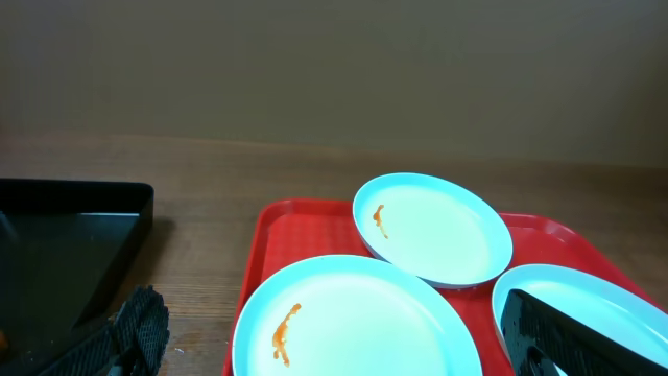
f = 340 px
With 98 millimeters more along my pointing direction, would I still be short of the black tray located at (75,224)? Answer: Yes.
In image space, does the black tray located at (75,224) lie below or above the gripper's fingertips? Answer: Above.
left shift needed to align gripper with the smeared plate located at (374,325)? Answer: No.
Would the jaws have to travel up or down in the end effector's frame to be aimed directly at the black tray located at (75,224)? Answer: down
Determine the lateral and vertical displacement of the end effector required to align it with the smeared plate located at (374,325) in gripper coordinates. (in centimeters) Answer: right: 3.4 / down: 16.1
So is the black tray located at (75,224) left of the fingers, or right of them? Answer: left
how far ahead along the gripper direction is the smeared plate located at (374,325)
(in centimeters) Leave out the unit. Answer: 13.9
